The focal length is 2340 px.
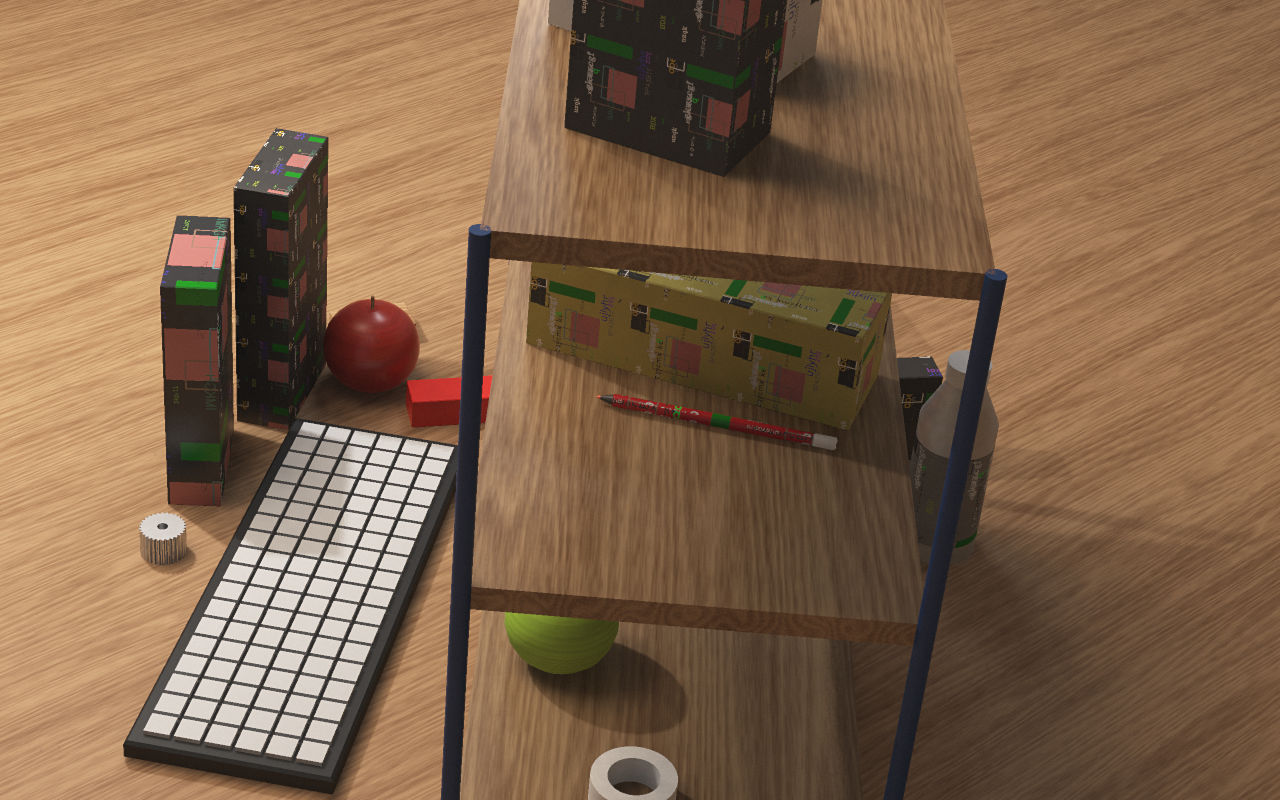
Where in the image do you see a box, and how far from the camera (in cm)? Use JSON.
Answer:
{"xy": [280, 277], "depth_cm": 163.6}

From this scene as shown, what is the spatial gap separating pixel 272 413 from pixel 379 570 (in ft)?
0.66

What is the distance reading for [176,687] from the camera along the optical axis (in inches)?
56.83

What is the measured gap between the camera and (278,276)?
163.6cm

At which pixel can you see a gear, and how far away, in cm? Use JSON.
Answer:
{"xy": [163, 539], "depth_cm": 155.6}

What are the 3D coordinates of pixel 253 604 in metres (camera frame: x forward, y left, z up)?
(1.517, 0.251, -0.133)

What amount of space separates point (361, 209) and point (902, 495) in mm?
802

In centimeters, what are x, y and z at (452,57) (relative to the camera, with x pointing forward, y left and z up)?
(223.8, 17.9, 32.8)

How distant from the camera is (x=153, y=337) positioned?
1795 millimetres

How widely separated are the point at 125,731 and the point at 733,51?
1.979 feet

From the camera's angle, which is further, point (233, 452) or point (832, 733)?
point (233, 452)

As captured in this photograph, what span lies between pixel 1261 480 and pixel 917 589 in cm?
60.9

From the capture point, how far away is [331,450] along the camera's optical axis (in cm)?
166.3

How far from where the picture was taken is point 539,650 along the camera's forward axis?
145.2cm

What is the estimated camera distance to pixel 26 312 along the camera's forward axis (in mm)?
1809

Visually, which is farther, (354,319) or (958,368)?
(354,319)

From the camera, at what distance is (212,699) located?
4.719ft

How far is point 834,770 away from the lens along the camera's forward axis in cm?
143.4

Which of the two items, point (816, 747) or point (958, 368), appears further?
point (958, 368)
